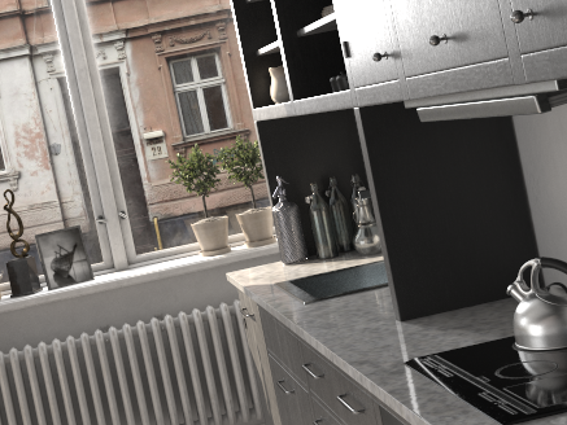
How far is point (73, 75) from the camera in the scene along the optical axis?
533 centimetres

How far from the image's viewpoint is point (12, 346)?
513 cm

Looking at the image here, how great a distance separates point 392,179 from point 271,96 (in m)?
1.50

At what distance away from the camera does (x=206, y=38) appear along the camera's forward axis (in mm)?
5460

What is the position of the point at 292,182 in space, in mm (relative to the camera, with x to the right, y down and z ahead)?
(34, -124, 4666)

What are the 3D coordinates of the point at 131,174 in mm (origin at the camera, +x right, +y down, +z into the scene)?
(-721, -181, 5426)

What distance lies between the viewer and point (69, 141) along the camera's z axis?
5361 millimetres

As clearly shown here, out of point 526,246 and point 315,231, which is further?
point 315,231

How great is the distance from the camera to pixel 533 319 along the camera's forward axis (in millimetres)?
2520

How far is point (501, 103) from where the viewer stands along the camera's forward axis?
2.16 m

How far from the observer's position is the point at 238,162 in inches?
211

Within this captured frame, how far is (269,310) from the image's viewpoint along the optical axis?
376cm

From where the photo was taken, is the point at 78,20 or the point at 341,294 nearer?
the point at 341,294

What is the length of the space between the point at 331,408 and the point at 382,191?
632mm

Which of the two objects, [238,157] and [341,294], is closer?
[341,294]

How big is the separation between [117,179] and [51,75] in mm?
582

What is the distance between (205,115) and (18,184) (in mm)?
945

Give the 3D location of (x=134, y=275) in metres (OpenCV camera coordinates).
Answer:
(-0.67, 0.28, 5.16)

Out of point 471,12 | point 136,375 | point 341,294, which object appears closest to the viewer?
point 471,12

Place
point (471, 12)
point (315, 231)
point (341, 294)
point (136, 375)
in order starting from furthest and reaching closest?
point (136, 375)
point (315, 231)
point (341, 294)
point (471, 12)

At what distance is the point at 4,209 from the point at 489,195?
273 cm

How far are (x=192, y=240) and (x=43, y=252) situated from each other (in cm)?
73

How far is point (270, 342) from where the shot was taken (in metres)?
4.11
